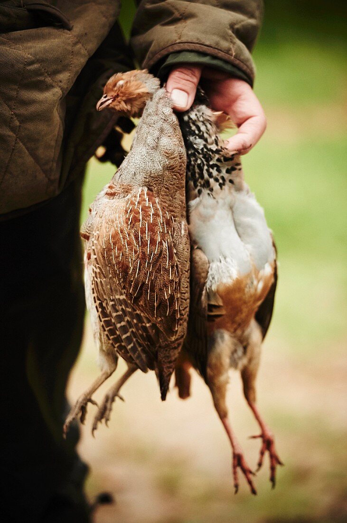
Q: What's the z-distance of the jacket cuff near (198, 60) from the camera?
(a) 35.3 inches
(b) 24.6 inches
(c) 11.9 inches
(d) 17.1 inches
A: a
